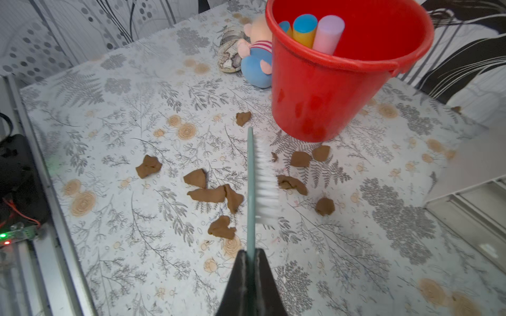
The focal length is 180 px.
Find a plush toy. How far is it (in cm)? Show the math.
Position in the image: (255, 53)
Edges: (254, 20), (254, 85)
Size in pixels = 85 - 20 = 65 px
Actual size ~ 13.7 cm
Depth = focal length * actual size / size in pixels = 180 * 13.7 / 65 = 37.9 cm
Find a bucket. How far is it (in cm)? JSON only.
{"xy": [324, 86], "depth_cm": 22.3}
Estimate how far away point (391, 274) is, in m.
0.25
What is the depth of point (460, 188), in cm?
25.0
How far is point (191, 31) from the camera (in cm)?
52.3
